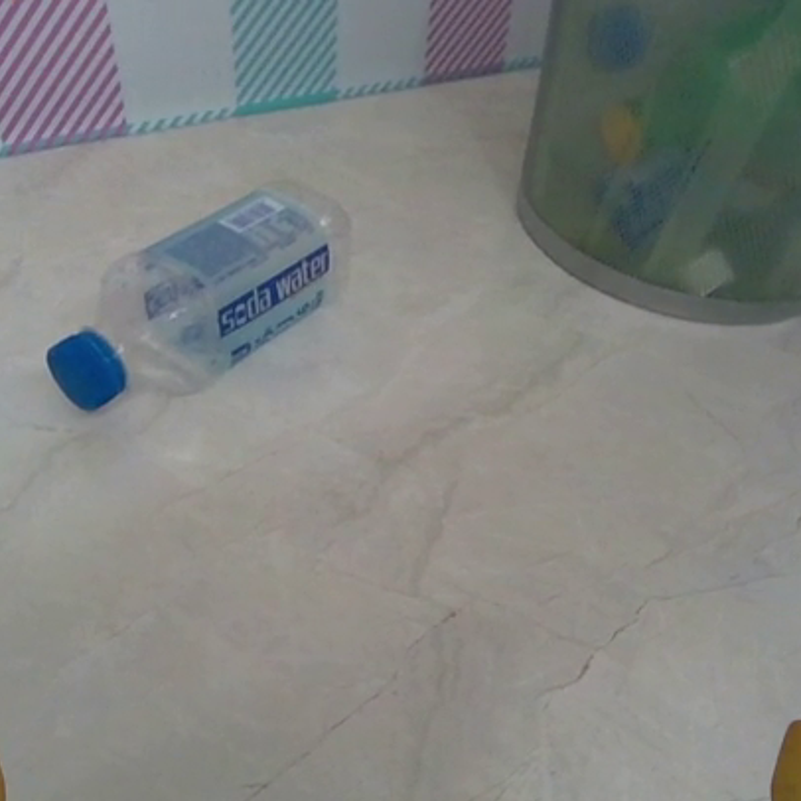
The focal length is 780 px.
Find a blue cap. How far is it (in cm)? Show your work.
Position in the image: (85, 365)
Edges: (66, 337), (109, 401)
Span in the image = √((109 − 66)² + (401 − 337)²) = 77 px
Real span ≈ 3.2 cm
Distance from the camera = focal length × real span / span in the image = 780 × 3.2 / 77 = 32.4 cm
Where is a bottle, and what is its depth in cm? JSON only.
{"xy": [190, 304], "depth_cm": 33.5}
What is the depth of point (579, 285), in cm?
46.1
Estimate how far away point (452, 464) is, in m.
0.356
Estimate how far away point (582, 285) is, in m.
0.461
